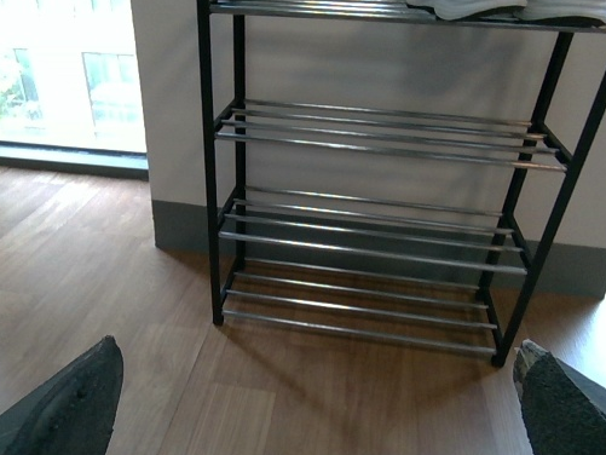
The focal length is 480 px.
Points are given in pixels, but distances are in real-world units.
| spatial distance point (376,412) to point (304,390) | 112 millimetres |
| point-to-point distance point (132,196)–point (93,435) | 1302 millimetres |
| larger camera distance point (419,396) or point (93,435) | point (419,396) |
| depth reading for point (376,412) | 703 millimetres |
